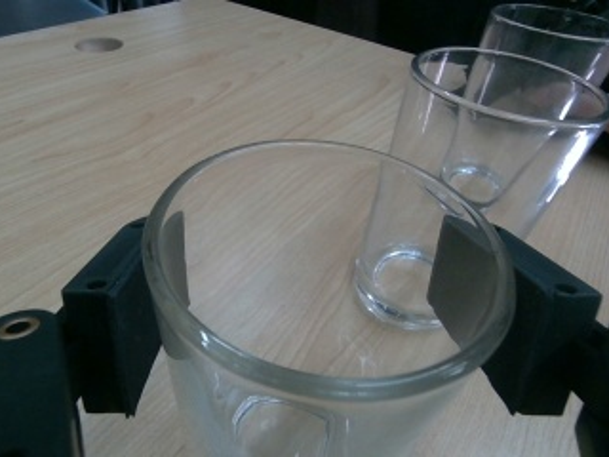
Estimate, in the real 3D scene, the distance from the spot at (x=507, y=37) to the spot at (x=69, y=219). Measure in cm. That's roughly 24.4 centimetres.
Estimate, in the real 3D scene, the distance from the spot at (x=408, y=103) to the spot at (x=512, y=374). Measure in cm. That's roughly 9.2 centimetres.
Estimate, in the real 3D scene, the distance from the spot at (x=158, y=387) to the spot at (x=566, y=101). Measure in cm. That's roughly 18.1 centimetres.
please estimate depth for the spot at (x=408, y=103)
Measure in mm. I'd estimate 141 millimetres.
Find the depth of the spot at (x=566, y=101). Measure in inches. The camera is 5.8 inches from the spot at (x=566, y=101).
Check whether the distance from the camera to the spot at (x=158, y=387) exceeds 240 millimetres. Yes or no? No
